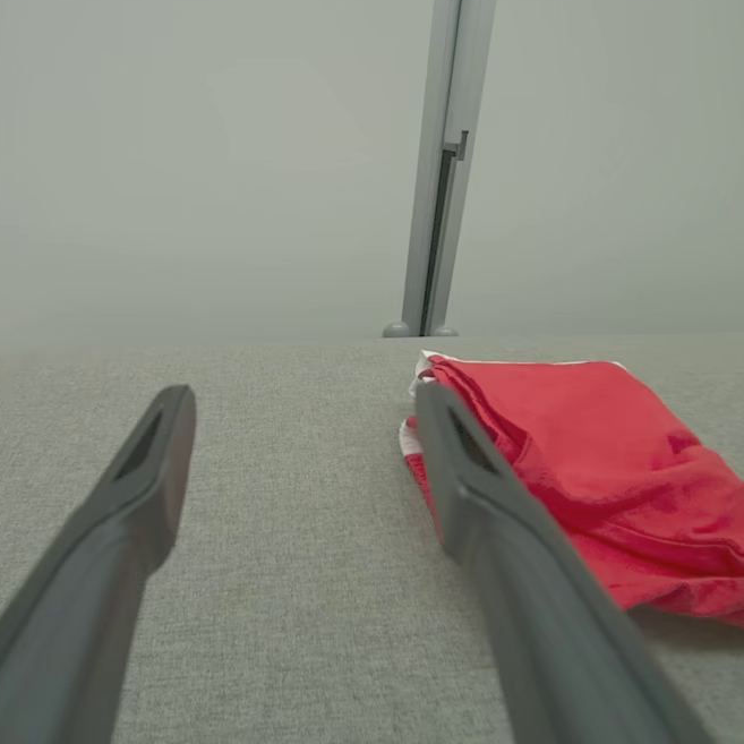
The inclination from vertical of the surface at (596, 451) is 82°.
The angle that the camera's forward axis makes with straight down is 62°.
